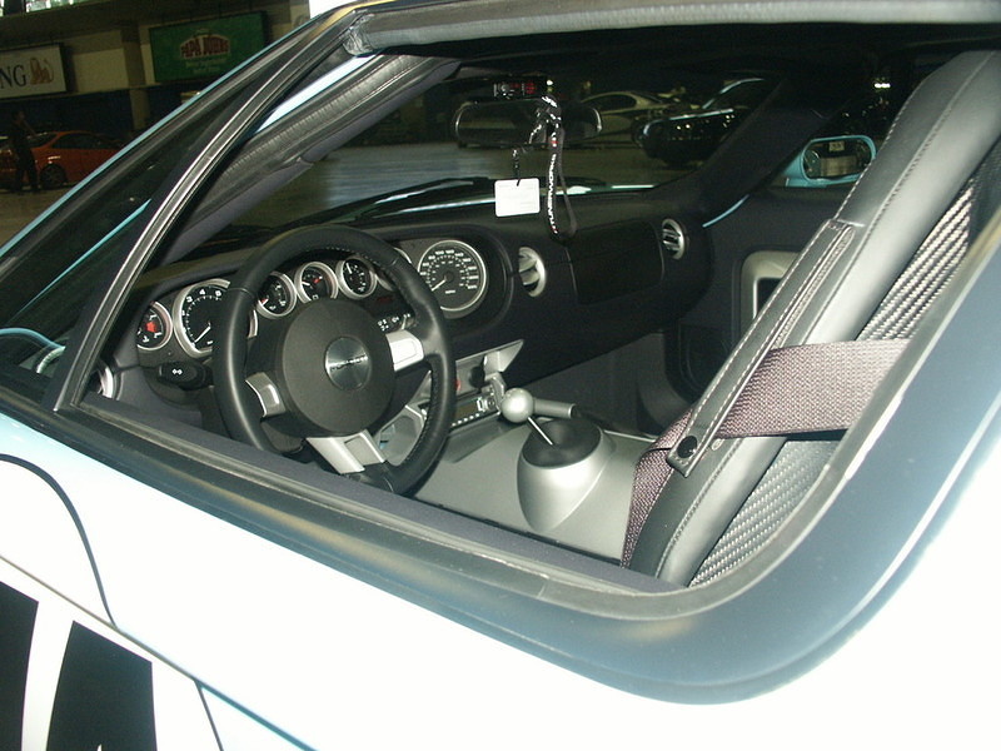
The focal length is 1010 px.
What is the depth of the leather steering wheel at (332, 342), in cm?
130.7
